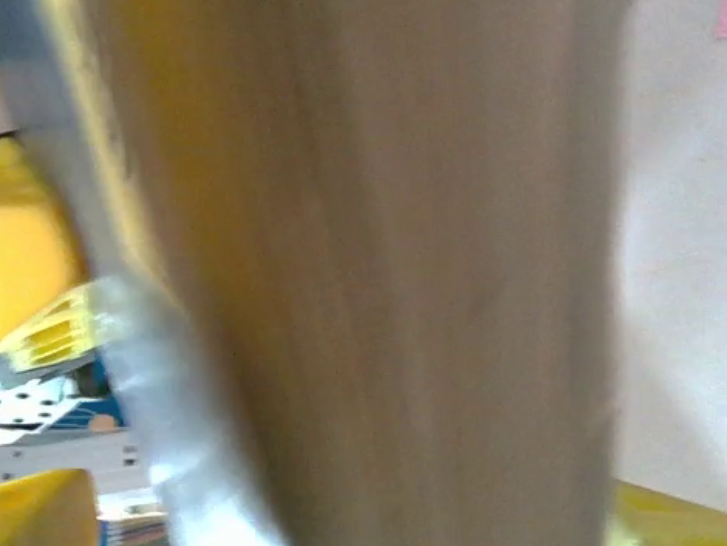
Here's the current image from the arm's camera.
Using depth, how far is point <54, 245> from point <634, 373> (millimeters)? 290 mm
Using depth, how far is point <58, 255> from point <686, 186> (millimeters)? 283 mm
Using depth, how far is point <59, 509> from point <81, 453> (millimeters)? 438 mm
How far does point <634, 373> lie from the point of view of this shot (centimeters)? 31.6 cm
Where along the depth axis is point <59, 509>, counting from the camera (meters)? 0.076 m
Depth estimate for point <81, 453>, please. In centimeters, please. 45.8 cm
